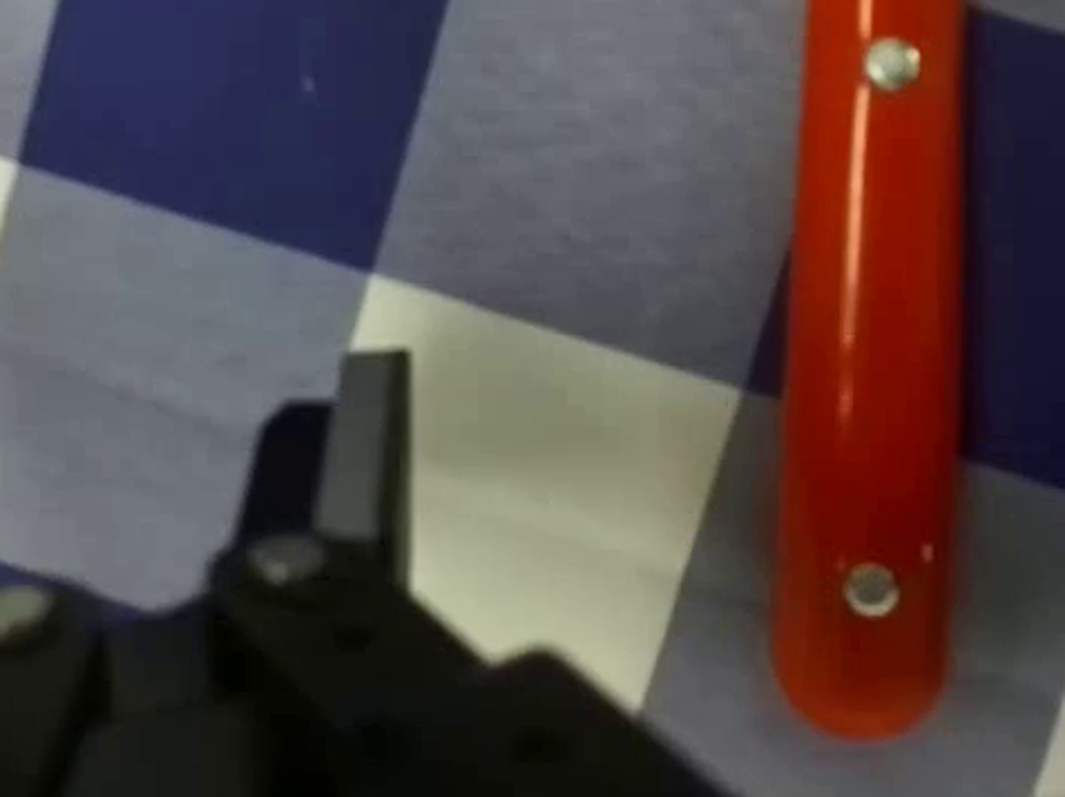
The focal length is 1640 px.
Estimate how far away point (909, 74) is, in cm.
15.2
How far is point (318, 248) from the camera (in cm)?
17.4
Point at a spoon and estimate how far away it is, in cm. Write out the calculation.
Position in the image: (883, 114)
Edges: (800, 87), (965, 94)
Size in the image = sqrt((965 - 800)^2 + (94 - 87)^2) = 165 px
Physical size: about 1.5 cm
Distance = focal length * physical size / size in the image = 1640 * 1.5 / 165 = 14.9 cm
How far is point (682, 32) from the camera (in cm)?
16.7
